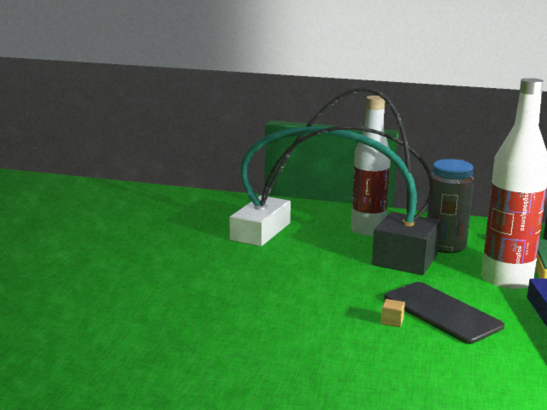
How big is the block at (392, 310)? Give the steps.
True span ≈ 3.3 cm
Edge pixels: (390, 325), (394, 301)
Span in the image = sqrt((394 - 390)^2 + (325 - 301)^2) = 24 px
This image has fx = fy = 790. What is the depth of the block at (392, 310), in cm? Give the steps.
Distance from the camera = focal length * true span / span in the image = 790 * 3.3 / 24 = 108.6 cm
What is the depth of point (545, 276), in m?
1.17
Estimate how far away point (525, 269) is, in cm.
115.4
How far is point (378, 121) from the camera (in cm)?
129.0
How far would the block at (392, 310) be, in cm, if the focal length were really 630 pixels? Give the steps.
Distance from the camera = focal length * true span / span in the image = 630 * 3.3 / 24 = 86.6 cm
